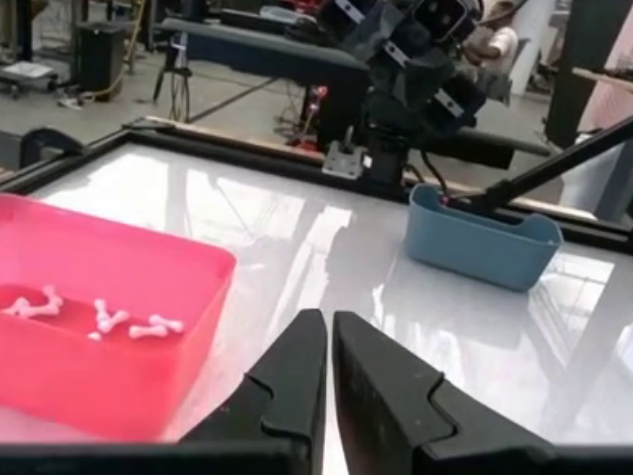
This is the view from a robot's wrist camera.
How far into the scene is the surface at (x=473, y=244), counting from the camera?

It's 20.9in away.

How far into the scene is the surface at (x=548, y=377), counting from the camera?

It's 16.4in away.

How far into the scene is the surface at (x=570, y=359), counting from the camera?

It's 17.6in away.

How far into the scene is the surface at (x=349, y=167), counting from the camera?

It's 29.9in away.

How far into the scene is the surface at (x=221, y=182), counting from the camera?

It's 26.1in away.

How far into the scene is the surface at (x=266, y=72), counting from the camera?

It's 41.6in away.

